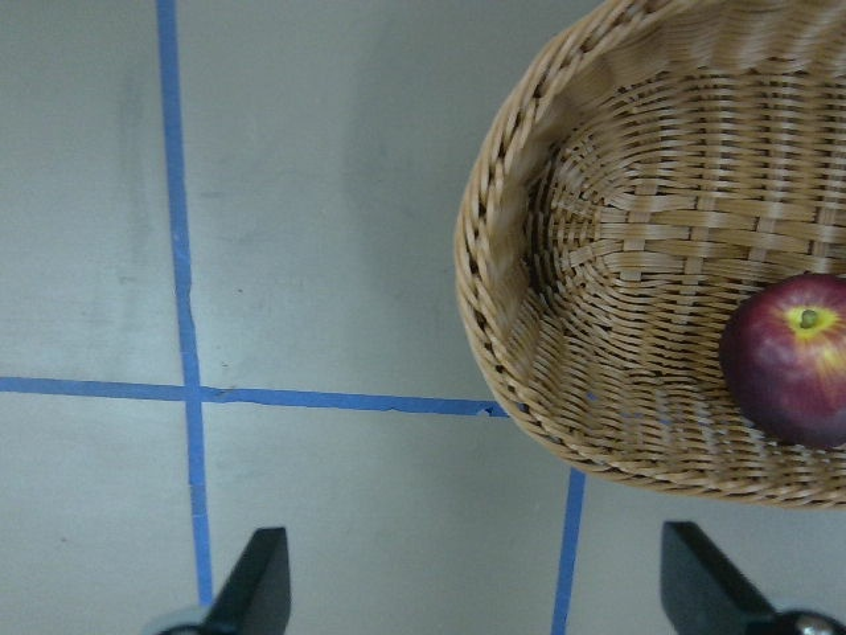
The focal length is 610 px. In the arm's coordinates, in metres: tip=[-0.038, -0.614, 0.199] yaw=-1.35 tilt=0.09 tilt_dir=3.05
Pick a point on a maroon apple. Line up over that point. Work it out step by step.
Maroon apple: at (783, 344)
Where the gripper would land: (456, 347)
Error right in the image ≈ 0.151 m
Error up in the image ≈ 0.016 m
Image right, in the arm's axes = (cos(yaw), sin(yaw)) = (cos(-1.35), sin(-1.35)) = (0.219, -0.976)
Image up, in the arm's axes = (-sin(yaw), cos(yaw)) = (0.976, 0.219)
Move = error right * image right + error up * image up = 0.151 * (0.219, -0.976) + 0.016 * (0.976, 0.219) = (0.049, -0.144) m
New position = tip + move = (-0.038, -0.614) + (0.049, -0.144) = (0.011, -0.758) m
Distance to move = sqrt(0.049^2 + (-0.144)^2) = 0.152 m
Already lined up (within 0.02 m)? 0.152 >= 0.02, so no
